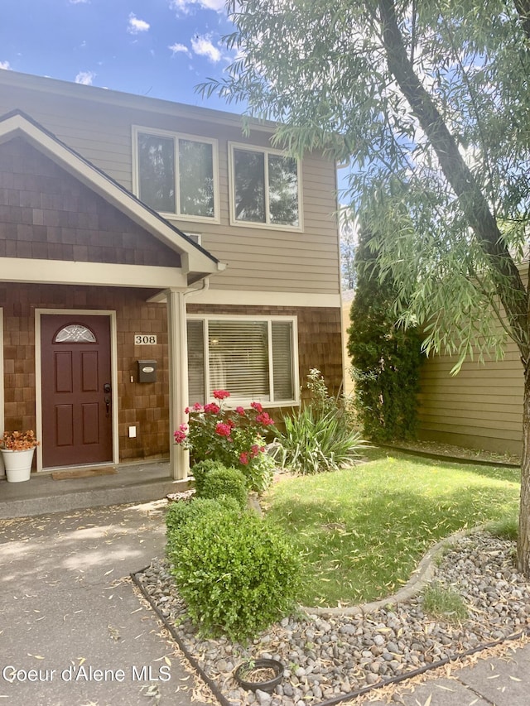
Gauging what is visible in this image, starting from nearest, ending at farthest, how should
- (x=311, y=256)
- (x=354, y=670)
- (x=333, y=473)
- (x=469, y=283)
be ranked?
(x=354, y=670) < (x=469, y=283) < (x=333, y=473) < (x=311, y=256)

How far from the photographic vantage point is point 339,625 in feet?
9.87

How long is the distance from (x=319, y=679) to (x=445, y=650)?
0.75 meters

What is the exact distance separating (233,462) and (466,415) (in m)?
5.17

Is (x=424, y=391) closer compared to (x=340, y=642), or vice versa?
(x=340, y=642)

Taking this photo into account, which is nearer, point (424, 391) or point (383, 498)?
point (383, 498)

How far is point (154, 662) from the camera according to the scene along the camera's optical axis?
9.04ft

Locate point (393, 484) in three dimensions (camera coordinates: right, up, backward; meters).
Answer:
(1.59, -1.63, -6.32)

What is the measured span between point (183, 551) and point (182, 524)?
67cm

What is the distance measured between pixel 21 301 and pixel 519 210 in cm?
612

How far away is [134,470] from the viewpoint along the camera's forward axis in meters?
7.11

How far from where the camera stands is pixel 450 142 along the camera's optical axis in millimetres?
3764

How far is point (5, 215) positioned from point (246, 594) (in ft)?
15.8

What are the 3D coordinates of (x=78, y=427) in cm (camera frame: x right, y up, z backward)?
(-268, -107, -732)

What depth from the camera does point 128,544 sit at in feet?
15.3

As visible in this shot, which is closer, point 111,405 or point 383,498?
point 383,498

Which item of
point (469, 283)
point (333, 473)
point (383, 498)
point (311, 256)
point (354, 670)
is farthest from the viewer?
point (311, 256)

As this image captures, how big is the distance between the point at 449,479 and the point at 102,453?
15.8 feet

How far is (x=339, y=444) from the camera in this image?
7.95 metres

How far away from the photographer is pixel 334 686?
2.49 m

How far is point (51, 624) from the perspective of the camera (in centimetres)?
321

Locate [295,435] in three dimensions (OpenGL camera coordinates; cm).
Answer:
(47, -128, -791)

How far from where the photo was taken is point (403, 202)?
3703 mm
